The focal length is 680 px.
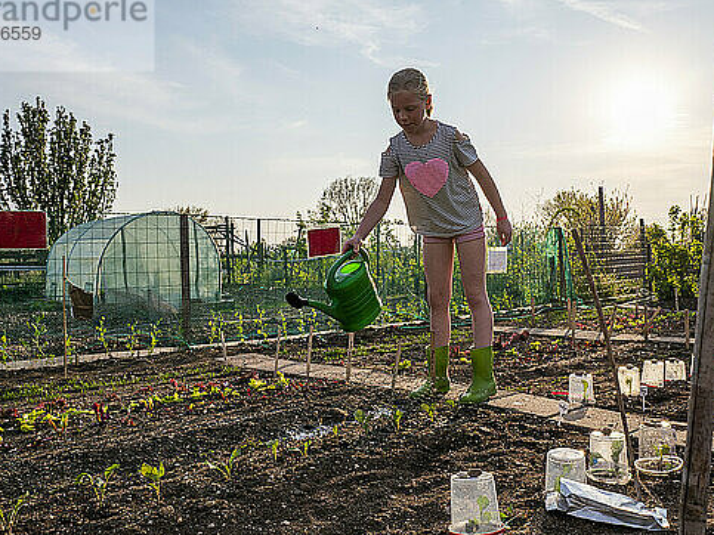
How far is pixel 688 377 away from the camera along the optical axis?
4853 millimetres

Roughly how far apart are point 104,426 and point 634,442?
277 centimetres

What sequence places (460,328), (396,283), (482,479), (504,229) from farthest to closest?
(396,283) → (460,328) → (504,229) → (482,479)

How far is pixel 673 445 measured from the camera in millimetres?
2938

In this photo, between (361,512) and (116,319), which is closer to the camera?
(361,512)

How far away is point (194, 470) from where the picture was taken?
9.89 ft

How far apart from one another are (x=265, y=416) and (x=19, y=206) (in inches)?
530

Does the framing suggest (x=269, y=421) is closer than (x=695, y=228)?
Yes

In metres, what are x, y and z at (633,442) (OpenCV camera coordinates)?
(1.31, 0.83, 3.19)

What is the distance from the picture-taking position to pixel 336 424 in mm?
3735

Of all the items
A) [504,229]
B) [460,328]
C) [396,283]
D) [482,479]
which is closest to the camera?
[482,479]

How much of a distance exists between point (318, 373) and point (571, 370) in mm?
2037

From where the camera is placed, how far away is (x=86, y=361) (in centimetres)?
610

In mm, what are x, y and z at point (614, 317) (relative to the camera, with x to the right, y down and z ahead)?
(3447, 663, 8988)

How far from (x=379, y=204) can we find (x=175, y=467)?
1.49 meters

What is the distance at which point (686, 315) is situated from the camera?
581cm

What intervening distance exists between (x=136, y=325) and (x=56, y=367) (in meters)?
1.92

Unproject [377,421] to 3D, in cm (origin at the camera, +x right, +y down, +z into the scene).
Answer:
(11, 84, 371)

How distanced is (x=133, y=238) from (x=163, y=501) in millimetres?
6960

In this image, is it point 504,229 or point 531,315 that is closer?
point 504,229

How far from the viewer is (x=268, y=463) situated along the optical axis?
3.10m

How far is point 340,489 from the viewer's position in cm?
276

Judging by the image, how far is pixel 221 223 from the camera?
34.3ft
